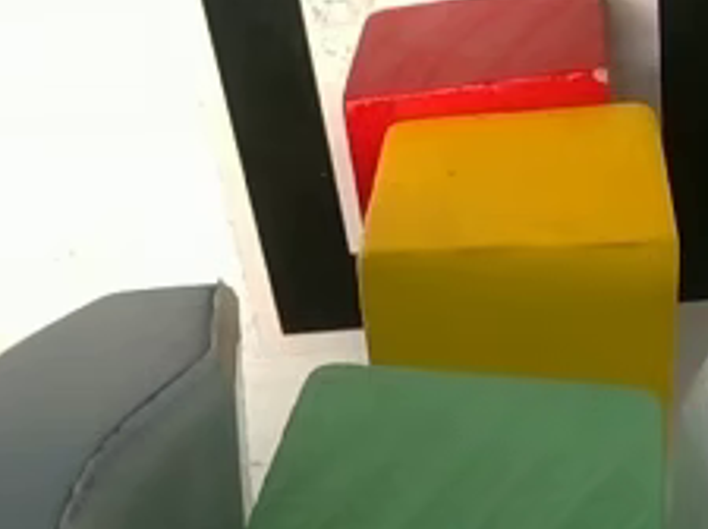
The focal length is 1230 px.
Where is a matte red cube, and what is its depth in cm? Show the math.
Pixel: (520, 48)
Endpoints: (348, 115), (609, 76)
Span in the image = sqrt((609 - 348)^2 + (115 - 76)^2) = 264 px
Physical span ≈ 3.9 cm
Distance from the camera = focal length * physical span / span in the image = 1230 * 3.9 / 264 = 18.2 cm
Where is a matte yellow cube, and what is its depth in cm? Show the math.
Pixel: (520, 237)
Endpoints: (368, 236), (678, 255)
Span in the image = sqrt((678 - 368)^2 + (255 - 236)^2) = 311 px
Physical span ≈ 3.9 cm
Distance from the camera = focal length * physical span / span in the image = 1230 * 3.9 / 311 = 15.4 cm
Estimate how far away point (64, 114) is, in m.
0.245
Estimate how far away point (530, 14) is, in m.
0.203
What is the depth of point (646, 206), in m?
0.157
